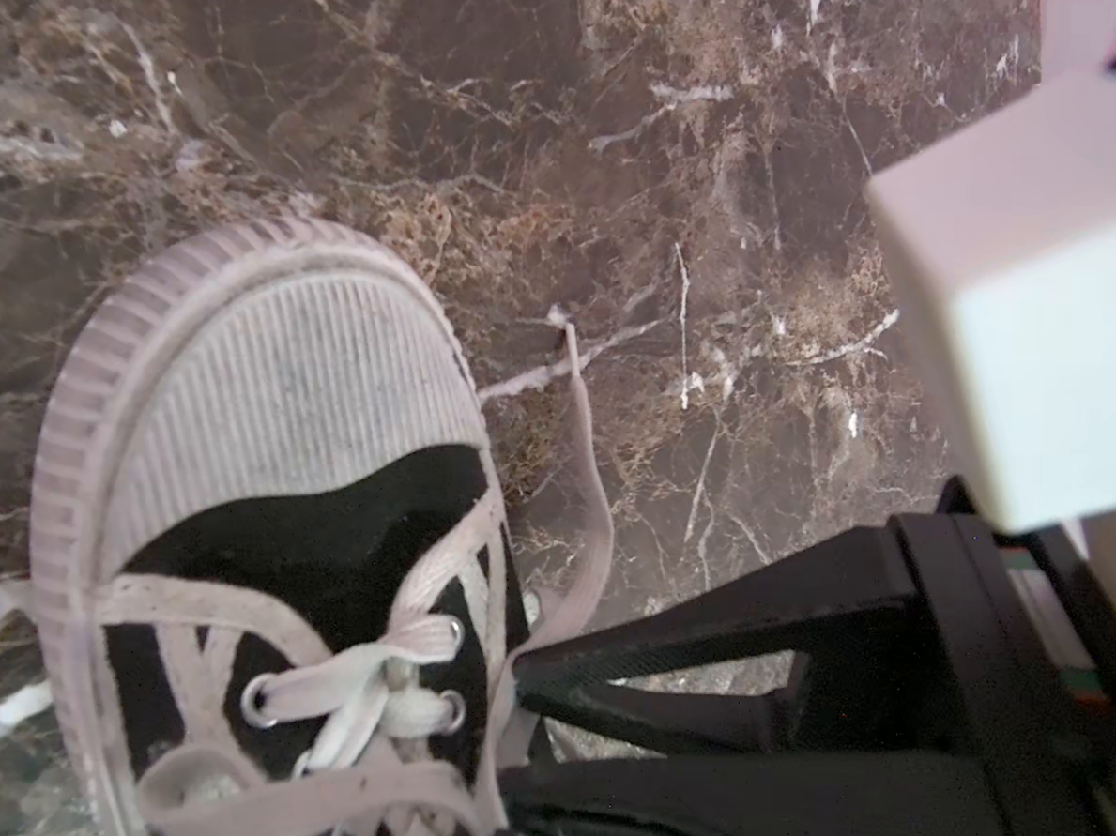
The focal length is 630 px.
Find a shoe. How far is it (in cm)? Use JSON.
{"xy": [280, 614], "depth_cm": 11.6}
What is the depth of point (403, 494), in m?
0.127
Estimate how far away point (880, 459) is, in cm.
32.7
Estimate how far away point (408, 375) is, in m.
0.124
